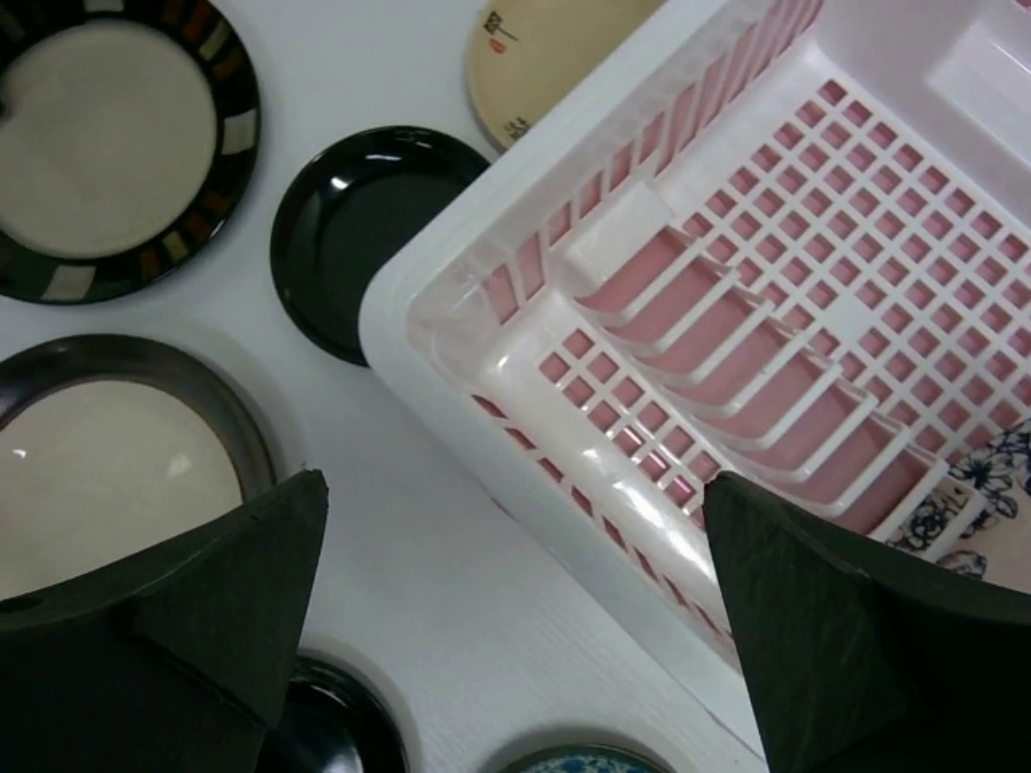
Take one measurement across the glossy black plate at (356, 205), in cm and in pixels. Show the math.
Actual span ≈ 14.1 cm
Opposite edges: (296, 326), (418, 129)
Span in the image = sqrt((418 - 296)^2 + (326 - 129)^2) = 232 px
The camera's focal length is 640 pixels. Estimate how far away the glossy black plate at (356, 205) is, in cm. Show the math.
Distance from the camera = focal length * actual span / span in the image = 640 * 14.1 / 232 = 38.9 cm
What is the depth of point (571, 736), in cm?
35.1
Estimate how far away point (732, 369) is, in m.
0.323
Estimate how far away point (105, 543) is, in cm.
37.1
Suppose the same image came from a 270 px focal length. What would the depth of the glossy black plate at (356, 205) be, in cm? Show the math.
Distance from the camera = focal length * actual span / span in the image = 270 * 14.1 / 232 = 16.4 cm
